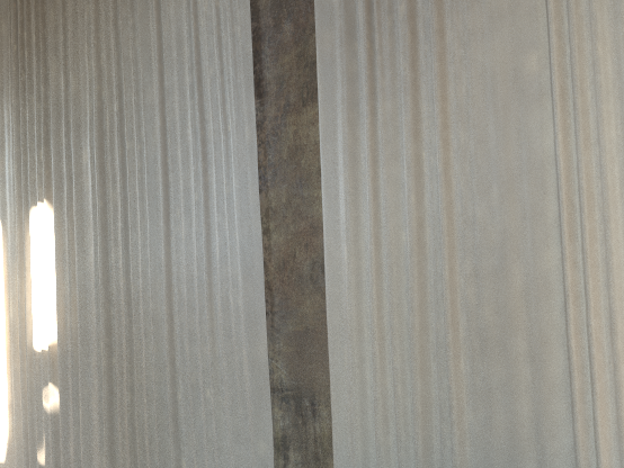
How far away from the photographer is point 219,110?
11.0 meters

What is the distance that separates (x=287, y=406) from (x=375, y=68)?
136 inches

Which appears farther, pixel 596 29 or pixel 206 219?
pixel 206 219

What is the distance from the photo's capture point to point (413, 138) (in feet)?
29.2

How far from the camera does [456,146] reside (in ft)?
28.3

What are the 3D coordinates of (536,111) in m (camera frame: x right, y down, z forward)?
(1.77, -0.95, 8.07)

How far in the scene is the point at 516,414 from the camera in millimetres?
7916

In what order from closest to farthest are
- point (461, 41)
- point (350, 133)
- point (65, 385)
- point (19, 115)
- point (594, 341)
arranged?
point (594, 341) < point (461, 41) < point (350, 133) < point (65, 385) < point (19, 115)

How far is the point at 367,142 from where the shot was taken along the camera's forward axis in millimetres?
9254

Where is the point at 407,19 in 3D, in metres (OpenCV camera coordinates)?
(0.83, -1.88, 9.07)

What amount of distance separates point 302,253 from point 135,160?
10.0 feet

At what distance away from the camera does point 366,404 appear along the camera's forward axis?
9.12m

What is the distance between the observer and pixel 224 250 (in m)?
10.7

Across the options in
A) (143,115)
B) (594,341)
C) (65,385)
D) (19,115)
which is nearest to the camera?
(594,341)

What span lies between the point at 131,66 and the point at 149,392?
13.1 ft

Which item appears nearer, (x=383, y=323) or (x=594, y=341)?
(x=594, y=341)

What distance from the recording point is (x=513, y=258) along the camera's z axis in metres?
8.09

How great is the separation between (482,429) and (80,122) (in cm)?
727

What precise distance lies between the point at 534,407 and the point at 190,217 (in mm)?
4845

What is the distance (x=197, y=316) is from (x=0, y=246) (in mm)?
4849

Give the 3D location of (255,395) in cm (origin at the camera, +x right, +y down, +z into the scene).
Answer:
(-59, 168, 1018)

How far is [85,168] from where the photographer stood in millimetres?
12872

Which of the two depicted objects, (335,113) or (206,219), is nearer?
(335,113)
